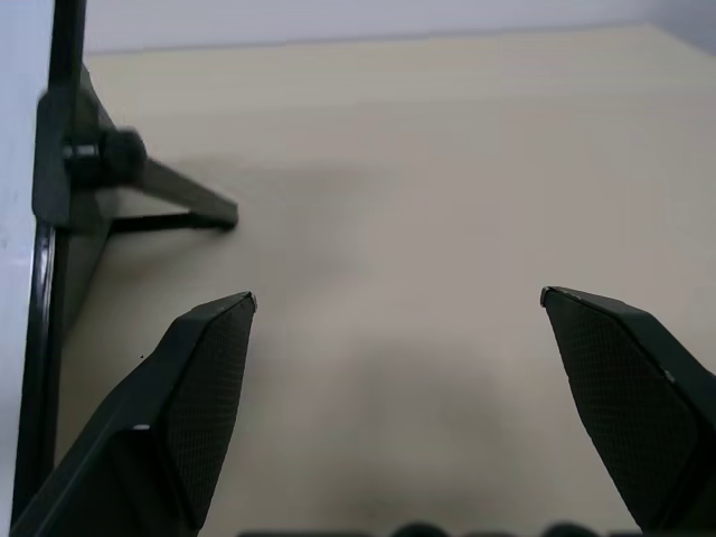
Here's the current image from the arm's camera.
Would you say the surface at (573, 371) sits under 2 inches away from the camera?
Nope
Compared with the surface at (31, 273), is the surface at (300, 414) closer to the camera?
Nope
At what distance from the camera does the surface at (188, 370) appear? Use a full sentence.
By my estimate, the surface at (188, 370) is 2.6 inches from the camera.
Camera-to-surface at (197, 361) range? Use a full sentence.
Seen from the camera, the surface at (197, 361) lies at a depth of 2.7 inches.
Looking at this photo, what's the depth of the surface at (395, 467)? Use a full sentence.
The surface at (395, 467) lies at roughly 5.1 inches from the camera.
